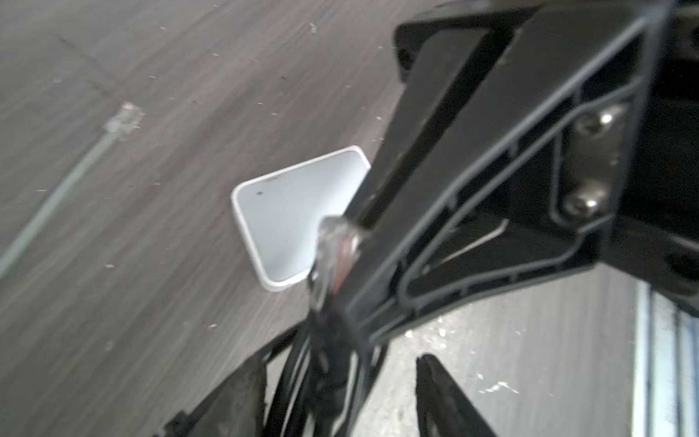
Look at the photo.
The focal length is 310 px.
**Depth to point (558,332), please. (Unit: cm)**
Roughly 26.9 cm.

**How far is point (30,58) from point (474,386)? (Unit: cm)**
They're about 38.7 cm apart.

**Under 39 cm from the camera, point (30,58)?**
yes

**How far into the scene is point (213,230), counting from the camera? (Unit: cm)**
I'd say 21.0 cm.

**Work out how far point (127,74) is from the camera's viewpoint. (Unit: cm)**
Roughly 22.6 cm.

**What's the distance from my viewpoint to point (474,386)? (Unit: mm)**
Somewhere near 233 mm.

